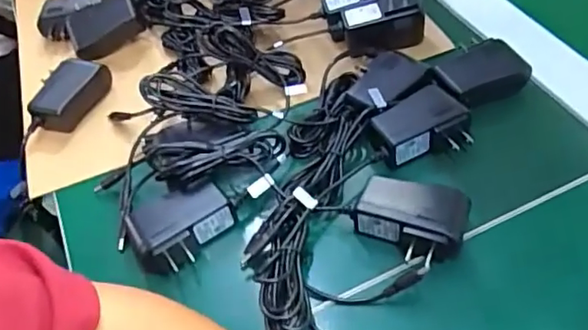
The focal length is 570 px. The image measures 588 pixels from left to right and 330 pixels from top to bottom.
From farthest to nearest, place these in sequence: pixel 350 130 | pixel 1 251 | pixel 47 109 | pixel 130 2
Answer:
pixel 130 2 → pixel 47 109 → pixel 350 130 → pixel 1 251

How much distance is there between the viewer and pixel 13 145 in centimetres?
90.4

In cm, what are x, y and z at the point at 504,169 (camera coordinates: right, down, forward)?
(17.0, 0.4, 46.3)

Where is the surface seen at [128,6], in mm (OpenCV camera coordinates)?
(-162, -156, 563)

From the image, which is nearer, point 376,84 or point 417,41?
point 376,84

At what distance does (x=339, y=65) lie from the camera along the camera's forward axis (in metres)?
0.50

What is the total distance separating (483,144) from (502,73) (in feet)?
0.19

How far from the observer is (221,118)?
451 millimetres

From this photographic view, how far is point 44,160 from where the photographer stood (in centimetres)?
50.3

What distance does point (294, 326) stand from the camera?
34.8 cm

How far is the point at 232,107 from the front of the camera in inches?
17.48

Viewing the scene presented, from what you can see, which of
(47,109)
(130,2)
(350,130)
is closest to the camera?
(350,130)

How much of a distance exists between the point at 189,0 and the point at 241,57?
0.11 m

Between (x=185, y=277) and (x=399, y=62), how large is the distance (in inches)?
9.50

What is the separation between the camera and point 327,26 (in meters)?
0.53

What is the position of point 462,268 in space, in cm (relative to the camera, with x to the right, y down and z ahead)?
(11.3, 7.0, 38.6)

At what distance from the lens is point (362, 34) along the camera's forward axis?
51.2 cm

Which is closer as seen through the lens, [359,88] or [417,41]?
[359,88]

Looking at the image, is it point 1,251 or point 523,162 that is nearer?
point 1,251

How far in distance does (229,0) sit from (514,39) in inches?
10.72

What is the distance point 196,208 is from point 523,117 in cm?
26.9

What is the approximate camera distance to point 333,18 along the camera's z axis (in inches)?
20.11

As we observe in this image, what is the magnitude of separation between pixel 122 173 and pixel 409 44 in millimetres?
276
